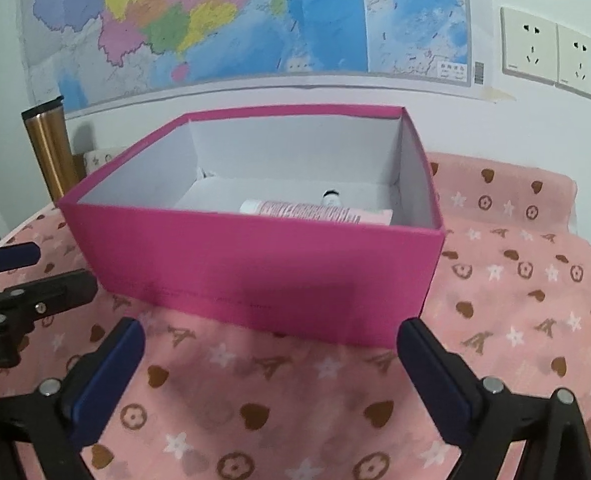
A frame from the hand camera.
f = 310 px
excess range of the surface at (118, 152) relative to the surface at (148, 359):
27.2 centimeters
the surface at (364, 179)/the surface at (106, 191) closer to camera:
the surface at (106, 191)
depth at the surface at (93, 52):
39.1 centimeters
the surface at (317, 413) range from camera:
16.6 centimeters
